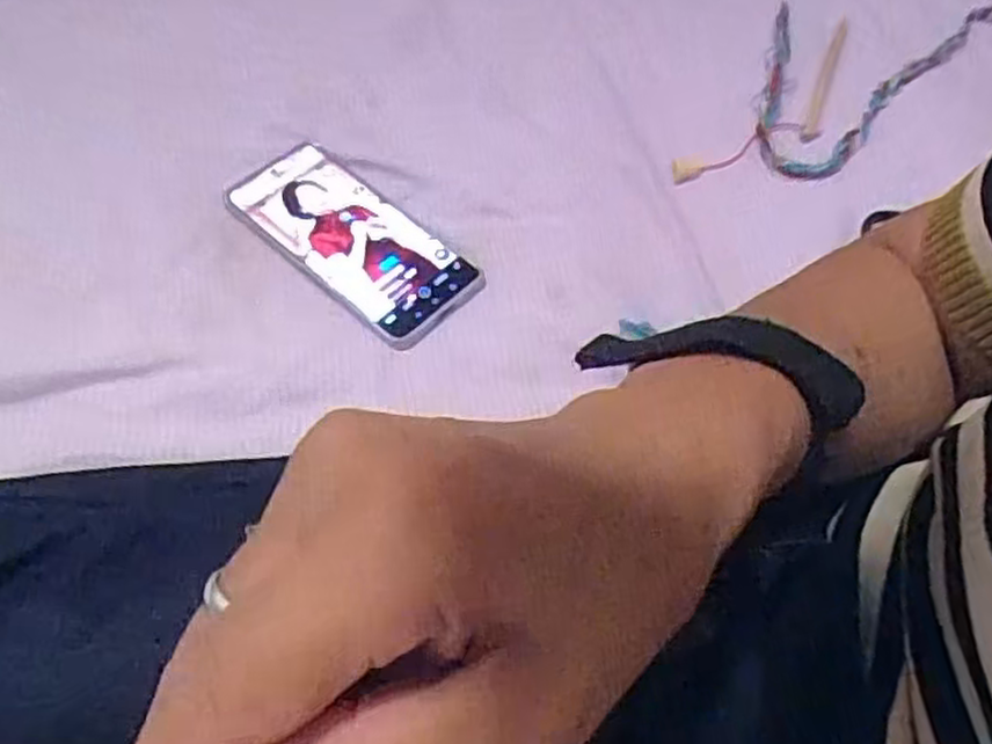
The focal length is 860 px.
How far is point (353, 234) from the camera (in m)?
0.535
